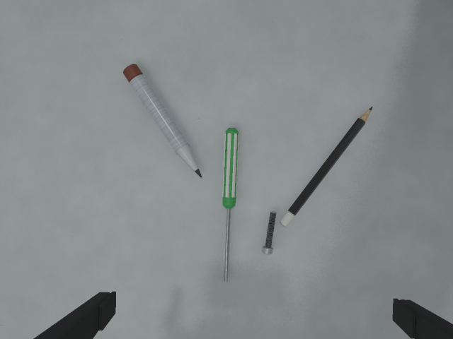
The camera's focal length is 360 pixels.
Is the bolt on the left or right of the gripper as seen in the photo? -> right
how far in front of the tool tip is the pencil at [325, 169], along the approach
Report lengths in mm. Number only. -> 178
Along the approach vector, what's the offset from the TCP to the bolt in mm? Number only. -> 179
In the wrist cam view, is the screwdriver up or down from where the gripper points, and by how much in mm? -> up 36
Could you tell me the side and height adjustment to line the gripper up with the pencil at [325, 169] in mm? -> right 73 and up 48
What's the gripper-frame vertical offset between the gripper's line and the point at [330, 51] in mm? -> up 150
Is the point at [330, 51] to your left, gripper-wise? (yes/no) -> No
